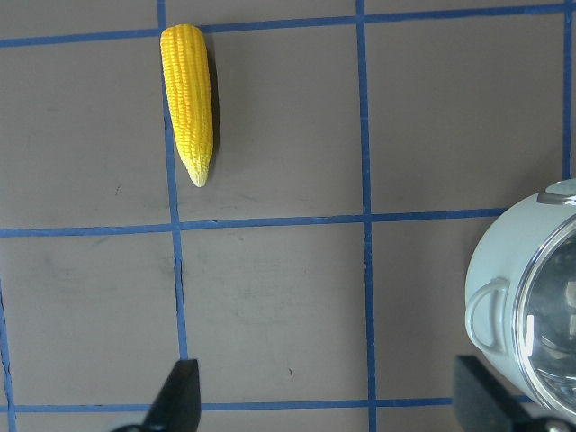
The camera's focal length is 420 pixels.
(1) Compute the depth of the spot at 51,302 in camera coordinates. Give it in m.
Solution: 0.540 metres
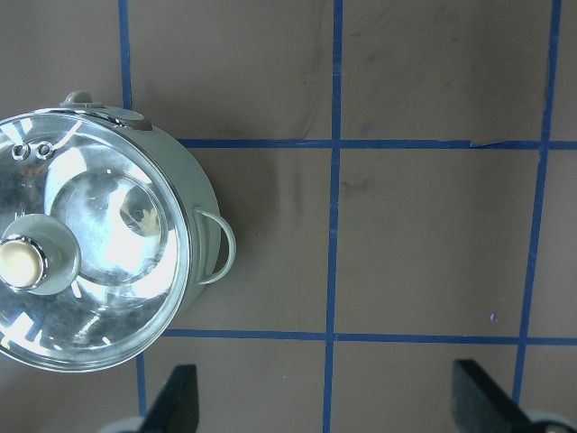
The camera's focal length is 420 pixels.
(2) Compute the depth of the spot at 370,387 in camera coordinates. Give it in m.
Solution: 0.528 metres
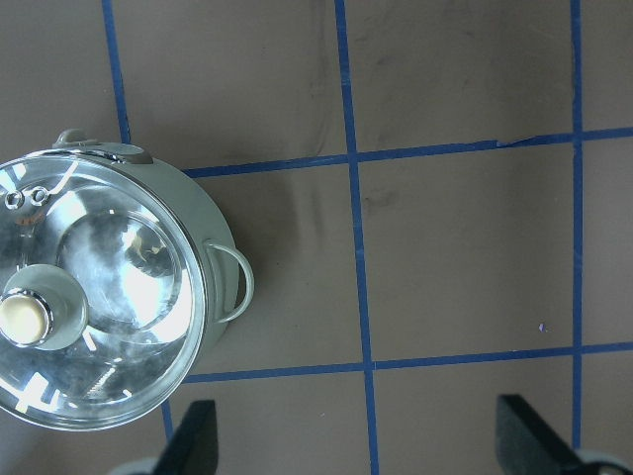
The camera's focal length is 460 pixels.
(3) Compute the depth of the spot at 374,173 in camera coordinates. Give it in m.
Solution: 0.490 metres
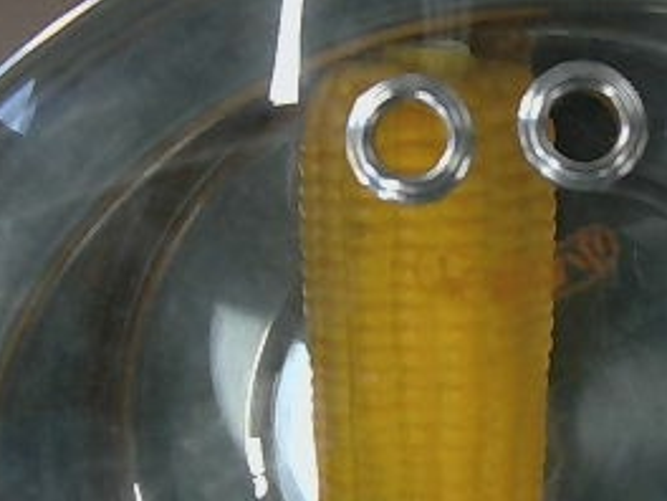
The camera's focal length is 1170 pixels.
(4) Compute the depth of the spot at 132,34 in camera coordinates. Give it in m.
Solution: 0.170 metres
